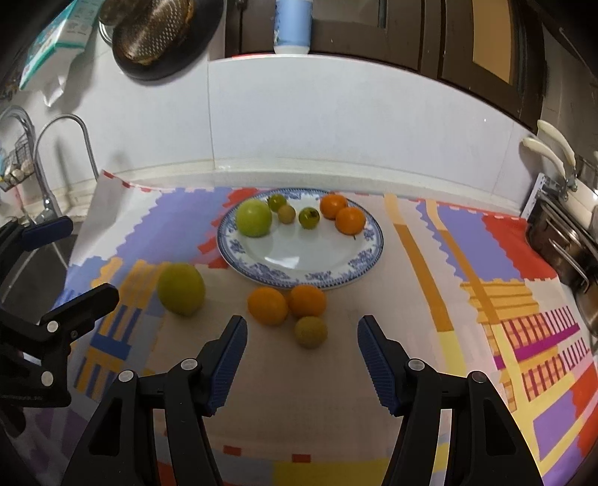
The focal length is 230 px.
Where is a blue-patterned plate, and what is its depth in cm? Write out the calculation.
Pixel: (320, 257)
Opposite edges: (219, 249), (383, 242)
Apparent size = sqrt((383 - 219)**2 + (249 - 242)**2) = 164 px
Actual size ~ 20.4 cm
Depth = focal length * actual size / apparent size = 230 * 20.4 / 164 = 28.6 cm
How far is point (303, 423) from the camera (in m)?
0.139
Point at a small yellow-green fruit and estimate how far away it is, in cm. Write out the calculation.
Pixel: (310, 331)
Opposite edges: (294, 332), (327, 332)
Apparent size = 327 - 294 = 33 px
Actual size ~ 2.7 cm
Depth = focal length * actual size / apparent size = 230 * 2.7 / 33 = 18.8 cm
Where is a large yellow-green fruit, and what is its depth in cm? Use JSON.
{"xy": [181, 287], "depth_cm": 18.2}
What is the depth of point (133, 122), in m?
0.300
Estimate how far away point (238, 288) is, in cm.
23.6
